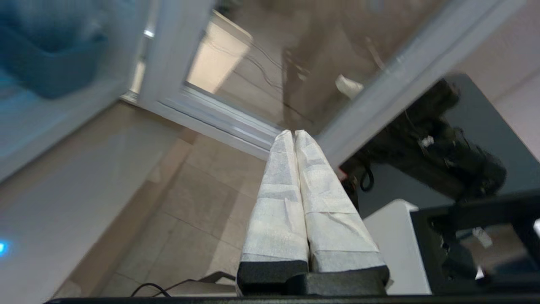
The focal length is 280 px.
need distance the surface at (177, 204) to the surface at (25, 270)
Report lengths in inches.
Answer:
around 42.4 inches
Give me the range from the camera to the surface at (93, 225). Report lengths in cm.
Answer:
around 34.5 centimeters
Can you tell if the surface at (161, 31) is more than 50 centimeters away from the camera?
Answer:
nope
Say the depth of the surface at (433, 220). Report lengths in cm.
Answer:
around 29.0 centimeters
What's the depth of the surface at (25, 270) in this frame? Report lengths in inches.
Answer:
around 11.3 inches
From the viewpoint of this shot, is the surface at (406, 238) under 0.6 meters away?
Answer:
yep
